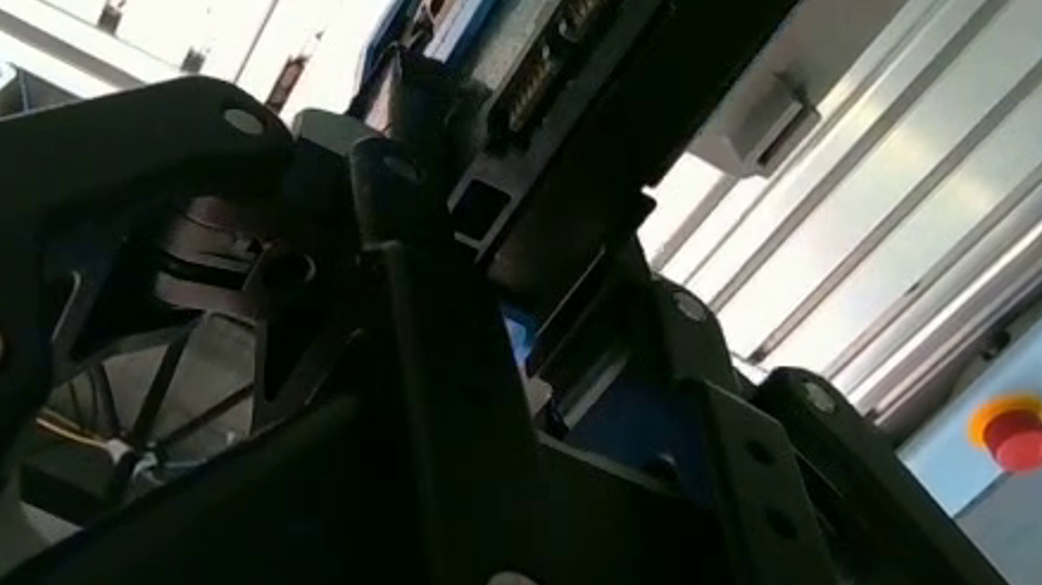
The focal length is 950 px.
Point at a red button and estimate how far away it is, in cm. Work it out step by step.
Location: (1019, 441)
Opposite edges: (999, 463), (1041, 421)
Apparent size = √((1041 - 999)² + (463 - 421)²) = 59 px
Actual size ≈ 2.7 cm
Depth = focal length · actual size / apparent size = 950 · 2.7 / 59 = 43.5 cm
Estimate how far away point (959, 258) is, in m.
0.46
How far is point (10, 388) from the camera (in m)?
0.07
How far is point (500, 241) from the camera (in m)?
0.13
